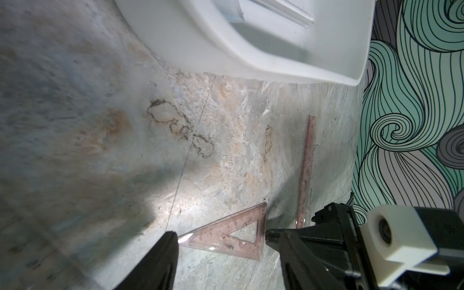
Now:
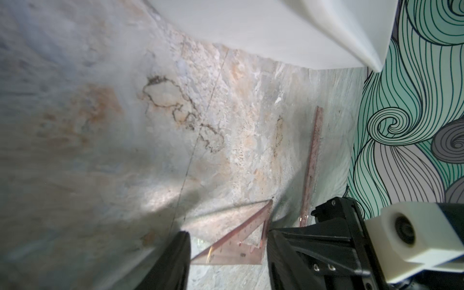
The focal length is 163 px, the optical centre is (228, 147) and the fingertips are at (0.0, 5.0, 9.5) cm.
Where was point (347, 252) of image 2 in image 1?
[339, 254]
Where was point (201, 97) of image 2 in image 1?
[193, 113]
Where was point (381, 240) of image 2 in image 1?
[369, 242]
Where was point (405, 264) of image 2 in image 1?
[389, 264]
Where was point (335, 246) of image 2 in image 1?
[327, 248]
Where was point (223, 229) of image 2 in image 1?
[215, 224]
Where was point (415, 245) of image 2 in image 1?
[391, 244]
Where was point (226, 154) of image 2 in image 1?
[216, 159]
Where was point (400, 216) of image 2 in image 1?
[382, 218]
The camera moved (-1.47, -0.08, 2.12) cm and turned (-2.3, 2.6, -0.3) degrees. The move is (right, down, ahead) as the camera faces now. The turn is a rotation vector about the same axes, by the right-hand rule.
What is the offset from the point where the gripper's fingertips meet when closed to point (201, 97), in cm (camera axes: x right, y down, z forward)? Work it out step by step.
In image 1: (193, 113)
Lens distortion: small
Corrected for the turn = (193, 113) rotated by (2.3, -2.6, 0.3) degrees = (185, 105)
Parallax in x = 185 − 201 = -16 px
Pixels from centre = 185 − 228 = -43 px
Depth = (focal length × move right − pixels from centre × move ahead) ÷ parallax = (163 × (-1.47) − (-43) × 2.12) ÷ (-16) = (-239.61 − (-91.16)) ÷ (-16) = -148.45 ÷ (-16) = 9.3 cm
Right of the camera ≈ -1.6 cm
Down from the camera ≈ -2.7 cm
From the fingertips = (right, down, depth) − fingertips = (-1.6, -2.7, 9.3) − (0.0, 5.0, 9.5) = (-1.6, -7.7, -0.2) cm
Between the fingers? no
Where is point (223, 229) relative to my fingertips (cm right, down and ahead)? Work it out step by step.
In image 1: (215, 224)
Lens distortion: small
Corrected for the turn = (215, 224) rotated by (2.3, -2.6, 0.3) degrees = (207, 216)
Parallax in x = 207 − 223 = -16 px
Pixels from centre = 207 − 228 = -21 px
Depth = (focal length × move right − pixels from centre × move ahead) ÷ parallax = (163 × (-1.47) − (-21) × 2.12) ÷ (-16) = (-239.61 − (-44.52)) ÷ (-16) = -195.09 ÷ (-16) = 12.2 cm
Right of the camera ≈ -0.4 cm
Down from the camera ≈ 5.8 cm
From the fingertips = (right, down, depth) − fingertips = (-0.4, 5.8, 12.2) − (0.0, 5.0, 9.5) = (-0.4, 0.8, 2.7) cm
Between the fingers? no
